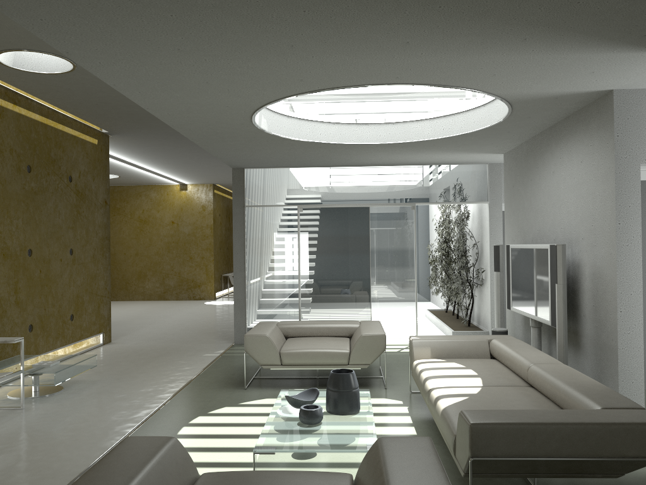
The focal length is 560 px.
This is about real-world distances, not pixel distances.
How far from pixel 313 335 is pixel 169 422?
218cm

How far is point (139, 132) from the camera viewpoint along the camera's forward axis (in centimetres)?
875

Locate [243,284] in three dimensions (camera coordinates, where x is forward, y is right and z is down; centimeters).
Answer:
(860, -123, 64)

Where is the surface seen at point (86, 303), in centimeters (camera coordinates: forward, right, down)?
(811, -342, 88)

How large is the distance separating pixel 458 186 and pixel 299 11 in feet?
19.6

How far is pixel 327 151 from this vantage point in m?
7.19

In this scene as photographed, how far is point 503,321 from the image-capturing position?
23.1 ft

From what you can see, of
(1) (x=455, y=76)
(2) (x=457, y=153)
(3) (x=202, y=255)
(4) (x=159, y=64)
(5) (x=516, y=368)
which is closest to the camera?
(4) (x=159, y=64)

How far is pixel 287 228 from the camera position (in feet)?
28.1

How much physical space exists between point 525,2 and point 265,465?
3218 mm

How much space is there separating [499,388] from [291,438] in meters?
1.57

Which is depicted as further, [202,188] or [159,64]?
[202,188]

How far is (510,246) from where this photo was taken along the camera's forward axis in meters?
6.57

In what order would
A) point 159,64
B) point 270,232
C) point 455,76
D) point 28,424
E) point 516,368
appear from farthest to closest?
point 270,232 → point 28,424 → point 516,368 → point 455,76 → point 159,64

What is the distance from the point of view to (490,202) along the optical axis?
8.44m

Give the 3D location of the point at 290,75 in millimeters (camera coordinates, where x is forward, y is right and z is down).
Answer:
(3996, -232, -1192)

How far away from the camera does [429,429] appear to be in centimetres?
448

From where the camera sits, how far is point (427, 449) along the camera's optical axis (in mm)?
2463

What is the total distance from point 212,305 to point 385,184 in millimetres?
7479

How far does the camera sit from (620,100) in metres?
4.47

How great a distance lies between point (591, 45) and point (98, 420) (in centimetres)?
474

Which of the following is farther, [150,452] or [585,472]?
[585,472]

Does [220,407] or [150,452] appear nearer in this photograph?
[150,452]
